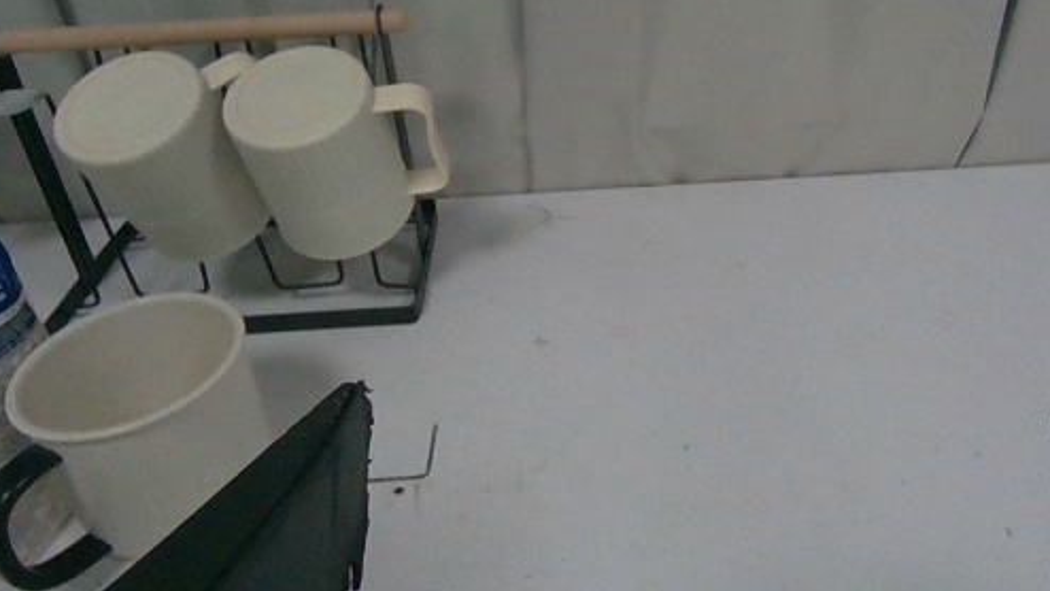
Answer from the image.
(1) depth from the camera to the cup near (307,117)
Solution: about 428 mm
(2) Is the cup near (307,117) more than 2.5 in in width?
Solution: yes
